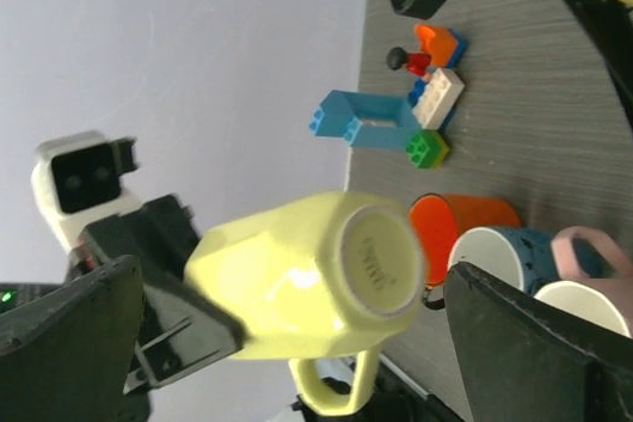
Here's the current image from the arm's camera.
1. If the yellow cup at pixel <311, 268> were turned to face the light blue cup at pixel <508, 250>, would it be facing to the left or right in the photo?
right
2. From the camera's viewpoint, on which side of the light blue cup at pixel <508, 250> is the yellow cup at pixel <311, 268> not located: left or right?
right
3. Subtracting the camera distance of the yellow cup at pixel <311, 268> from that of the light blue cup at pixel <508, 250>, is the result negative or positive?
positive
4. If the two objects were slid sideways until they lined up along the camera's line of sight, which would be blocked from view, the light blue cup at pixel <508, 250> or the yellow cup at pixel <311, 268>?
the light blue cup
